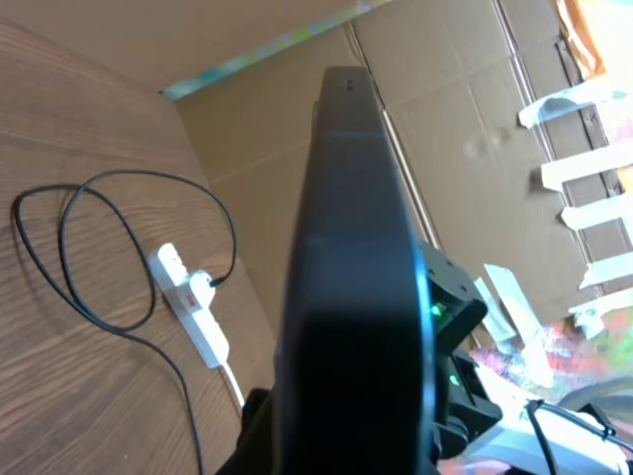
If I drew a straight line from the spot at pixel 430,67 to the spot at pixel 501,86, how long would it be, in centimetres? Approximately 16.0cm.
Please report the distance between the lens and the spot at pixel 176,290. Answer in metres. That's 0.627m.
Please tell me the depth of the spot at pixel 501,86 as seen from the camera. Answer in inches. About 36.9in from the camera.
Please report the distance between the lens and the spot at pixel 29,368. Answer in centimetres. The camera is 36.7cm from the spot at pixel 29,368.
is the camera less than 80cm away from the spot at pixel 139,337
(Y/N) Y.
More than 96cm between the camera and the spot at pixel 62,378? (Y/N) N.
